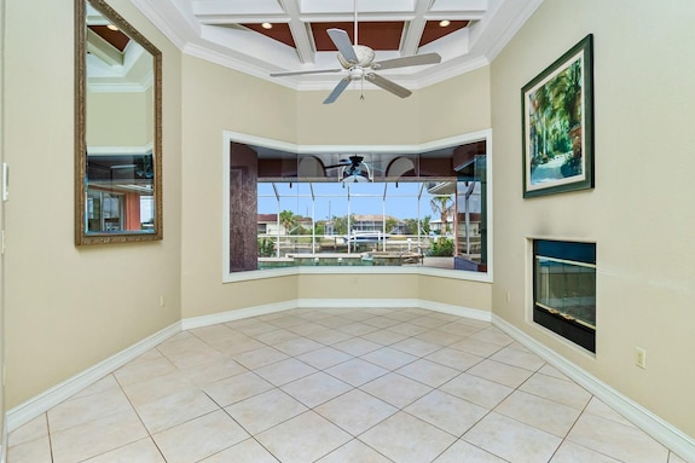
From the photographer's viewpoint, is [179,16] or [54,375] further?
[179,16]

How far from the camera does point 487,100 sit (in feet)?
13.7

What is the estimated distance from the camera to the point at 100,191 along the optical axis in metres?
2.88

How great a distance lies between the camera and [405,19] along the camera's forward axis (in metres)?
3.77

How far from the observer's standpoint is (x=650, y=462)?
5.64 feet

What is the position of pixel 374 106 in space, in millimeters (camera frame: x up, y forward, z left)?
(1875, 4977, -407)

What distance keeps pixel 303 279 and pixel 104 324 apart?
266 centimetres

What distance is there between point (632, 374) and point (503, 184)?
2322 mm

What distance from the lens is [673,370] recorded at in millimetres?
1831

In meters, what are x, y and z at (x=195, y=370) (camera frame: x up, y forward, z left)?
(-1.20, 2.94, 1.31)

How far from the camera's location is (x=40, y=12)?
2.36 m

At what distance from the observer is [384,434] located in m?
2.00

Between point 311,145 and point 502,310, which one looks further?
point 311,145

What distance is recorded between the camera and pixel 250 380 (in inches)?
108

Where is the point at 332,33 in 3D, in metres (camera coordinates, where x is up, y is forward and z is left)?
(1.44, 2.41, 0.10)

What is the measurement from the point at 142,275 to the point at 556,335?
3981mm

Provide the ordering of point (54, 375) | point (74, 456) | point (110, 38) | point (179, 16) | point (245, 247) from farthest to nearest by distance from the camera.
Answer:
point (245, 247), point (179, 16), point (110, 38), point (54, 375), point (74, 456)

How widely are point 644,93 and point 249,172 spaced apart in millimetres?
4220

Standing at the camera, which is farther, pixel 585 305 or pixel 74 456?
pixel 585 305

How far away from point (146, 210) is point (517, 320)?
160 inches

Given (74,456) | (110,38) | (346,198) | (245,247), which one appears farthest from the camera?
(346,198)

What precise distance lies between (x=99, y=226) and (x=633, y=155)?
4016 mm

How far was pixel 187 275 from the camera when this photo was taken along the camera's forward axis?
162 inches
